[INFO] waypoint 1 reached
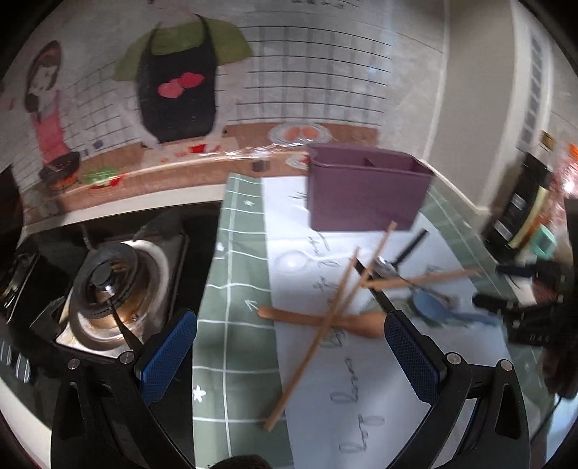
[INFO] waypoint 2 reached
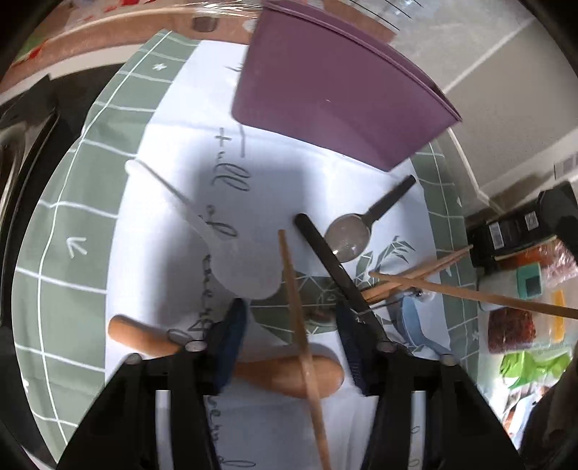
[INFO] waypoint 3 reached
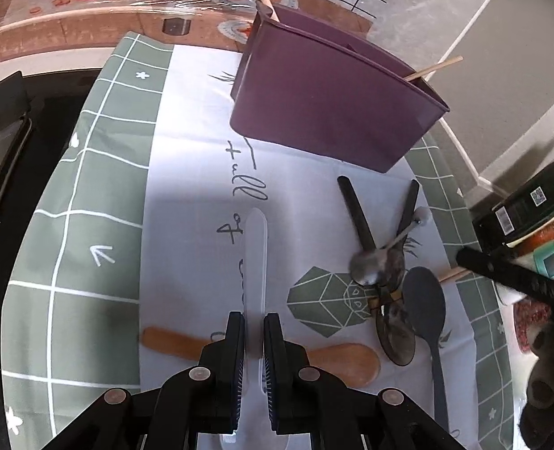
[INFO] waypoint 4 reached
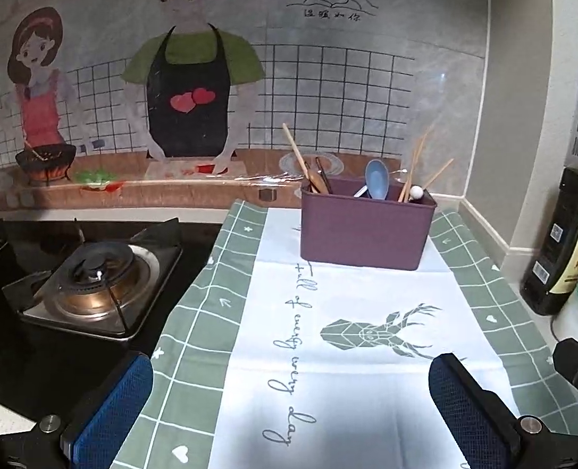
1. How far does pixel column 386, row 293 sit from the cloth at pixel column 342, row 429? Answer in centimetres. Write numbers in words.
Twenty-one centimetres.
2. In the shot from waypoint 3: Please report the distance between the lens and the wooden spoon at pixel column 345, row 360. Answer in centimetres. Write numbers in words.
Fifteen centimetres.
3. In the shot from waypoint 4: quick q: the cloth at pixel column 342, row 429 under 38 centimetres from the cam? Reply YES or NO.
YES.
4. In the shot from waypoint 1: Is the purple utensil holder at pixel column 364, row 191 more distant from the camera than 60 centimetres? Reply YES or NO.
NO.
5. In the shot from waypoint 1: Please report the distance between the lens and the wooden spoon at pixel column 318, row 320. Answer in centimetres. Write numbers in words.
Twenty-one centimetres.
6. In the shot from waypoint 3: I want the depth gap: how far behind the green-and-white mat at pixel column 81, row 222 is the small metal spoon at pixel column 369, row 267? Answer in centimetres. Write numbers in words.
Seven centimetres.
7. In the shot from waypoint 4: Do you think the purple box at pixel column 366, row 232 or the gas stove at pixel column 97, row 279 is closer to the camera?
The gas stove.
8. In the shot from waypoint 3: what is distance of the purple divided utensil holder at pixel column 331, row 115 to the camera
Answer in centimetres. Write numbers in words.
Twenty-one centimetres.
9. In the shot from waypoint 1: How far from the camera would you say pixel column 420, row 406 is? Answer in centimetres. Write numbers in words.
Fourteen centimetres.
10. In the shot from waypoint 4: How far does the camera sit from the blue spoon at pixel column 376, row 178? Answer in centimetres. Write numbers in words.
Forty-seven centimetres.
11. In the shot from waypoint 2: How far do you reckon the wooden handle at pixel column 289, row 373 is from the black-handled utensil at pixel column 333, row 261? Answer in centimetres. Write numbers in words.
Eight centimetres.
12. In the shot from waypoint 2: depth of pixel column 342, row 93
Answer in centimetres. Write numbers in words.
Thirteen centimetres.
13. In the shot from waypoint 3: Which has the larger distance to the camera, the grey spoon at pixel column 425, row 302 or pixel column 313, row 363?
The grey spoon at pixel column 425, row 302.
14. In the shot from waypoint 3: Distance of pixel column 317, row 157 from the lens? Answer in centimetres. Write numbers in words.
Twenty-five centimetres.
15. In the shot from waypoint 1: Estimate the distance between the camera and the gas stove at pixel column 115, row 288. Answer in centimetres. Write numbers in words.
Nineteen centimetres.
